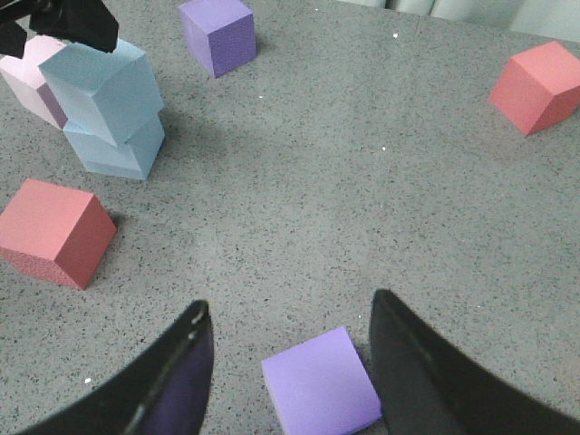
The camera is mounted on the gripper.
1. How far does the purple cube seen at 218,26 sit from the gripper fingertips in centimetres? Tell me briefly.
42.8 centimeters away.
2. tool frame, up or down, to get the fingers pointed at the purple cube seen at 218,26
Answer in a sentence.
In the gripper frame, pointing straight at the purple cube seen at 218,26 requires the gripper to move up.
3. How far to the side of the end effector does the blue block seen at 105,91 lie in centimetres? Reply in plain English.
14.2 centimeters left to line up with the blue block seen at 105,91.
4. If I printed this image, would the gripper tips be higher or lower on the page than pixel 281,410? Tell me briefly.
The gripper tips are higher in the image.
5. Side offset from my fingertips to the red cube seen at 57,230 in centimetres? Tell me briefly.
From here, 18.0 centimeters left.
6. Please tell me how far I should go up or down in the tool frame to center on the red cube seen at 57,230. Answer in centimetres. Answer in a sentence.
In the tool frame, the vertical correction needed to align with the red cube seen at 57,230 is 6.6 centimeters down.
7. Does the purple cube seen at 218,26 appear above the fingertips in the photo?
Yes.
